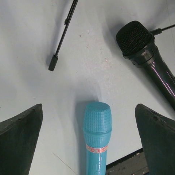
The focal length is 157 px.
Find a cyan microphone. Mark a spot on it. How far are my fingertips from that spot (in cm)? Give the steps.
Where the fingertips would meet: pixel (88, 107), depth ~ 14.9 cm
Cyan microphone: pixel (97, 135), depth ~ 22.4 cm
Forward = object depth - fingertip depth = 22.4 - 14.9 = 7.5 cm
Right of the fingertips ~ 1.2 cm
Down from the fingertips ~ 4.9 cm
Straight-line distance = sqrt(forward**2 + right**2 + down**2) = sqrt(7.5**2 + 1.2**2 + 4.9**2) = 9.0 cm
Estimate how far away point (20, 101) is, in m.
0.225
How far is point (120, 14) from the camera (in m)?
0.236
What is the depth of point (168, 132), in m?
0.086
